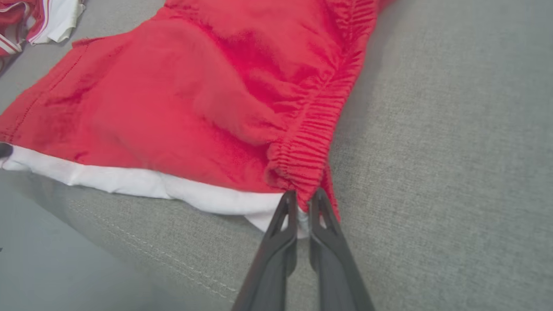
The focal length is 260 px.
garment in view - Yep
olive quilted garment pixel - Not found
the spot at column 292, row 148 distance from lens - 12.4 cm
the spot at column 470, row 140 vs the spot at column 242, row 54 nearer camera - The spot at column 470, row 140
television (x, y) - No television in this image
